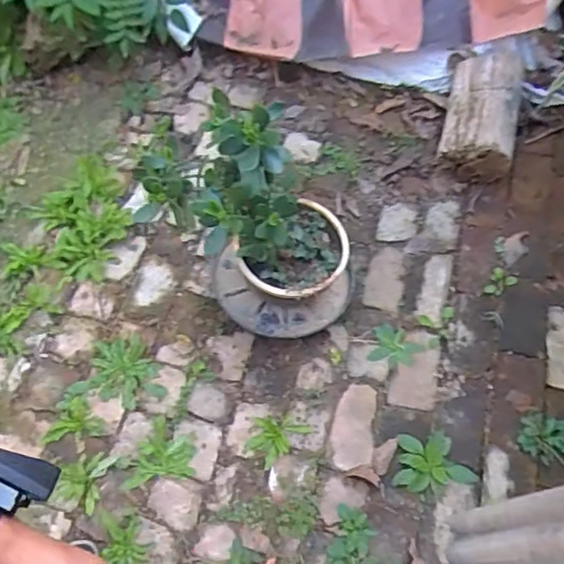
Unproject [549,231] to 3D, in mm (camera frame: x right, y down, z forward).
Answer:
(772, -146, 1728)

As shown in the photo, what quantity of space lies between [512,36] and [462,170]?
54.2 centimetres

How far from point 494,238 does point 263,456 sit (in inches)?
34.91

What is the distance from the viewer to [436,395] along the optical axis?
1.466 metres

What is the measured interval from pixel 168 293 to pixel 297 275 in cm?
39.6

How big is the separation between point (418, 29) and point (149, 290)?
47.94 inches

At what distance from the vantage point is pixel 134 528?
1.277 m

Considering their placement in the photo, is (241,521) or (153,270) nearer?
(241,521)

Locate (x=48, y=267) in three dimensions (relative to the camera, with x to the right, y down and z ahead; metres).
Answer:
(-0.615, -0.039, 1.572)

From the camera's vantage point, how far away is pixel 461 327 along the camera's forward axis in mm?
1558

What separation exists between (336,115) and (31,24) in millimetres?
1006

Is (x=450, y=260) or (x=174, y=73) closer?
(x=450, y=260)

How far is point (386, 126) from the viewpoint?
2.031 metres

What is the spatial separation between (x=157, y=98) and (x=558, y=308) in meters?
1.382

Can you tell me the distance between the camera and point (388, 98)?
2.022 meters

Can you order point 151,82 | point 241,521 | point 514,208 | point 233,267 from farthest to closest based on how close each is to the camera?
point 151,82 > point 514,208 > point 233,267 > point 241,521

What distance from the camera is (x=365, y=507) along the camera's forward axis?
51.90 inches

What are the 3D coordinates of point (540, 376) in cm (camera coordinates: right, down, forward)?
(62.7, 23.0, 144.7)

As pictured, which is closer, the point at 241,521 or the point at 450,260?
the point at 241,521

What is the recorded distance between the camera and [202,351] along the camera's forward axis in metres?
1.505

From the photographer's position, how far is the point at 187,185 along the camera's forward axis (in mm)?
1132

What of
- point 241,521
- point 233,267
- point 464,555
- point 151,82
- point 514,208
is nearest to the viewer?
point 464,555

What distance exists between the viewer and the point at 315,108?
2005mm
